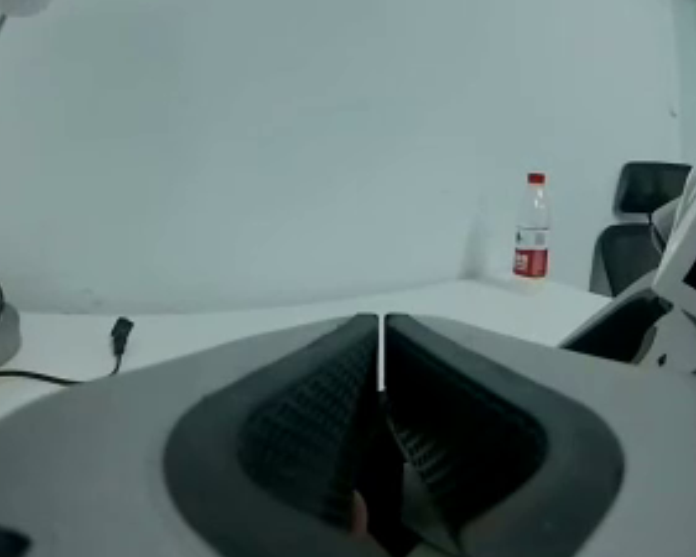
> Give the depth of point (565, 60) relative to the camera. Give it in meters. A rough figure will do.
0.75 m, roughly.
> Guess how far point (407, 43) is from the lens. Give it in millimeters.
I'd say 556 mm.
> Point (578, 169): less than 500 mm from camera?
Nope.
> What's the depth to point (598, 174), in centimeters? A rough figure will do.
92 cm.
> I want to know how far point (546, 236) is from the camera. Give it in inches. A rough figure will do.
Looks like 25 in.
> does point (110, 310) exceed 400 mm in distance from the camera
Yep.
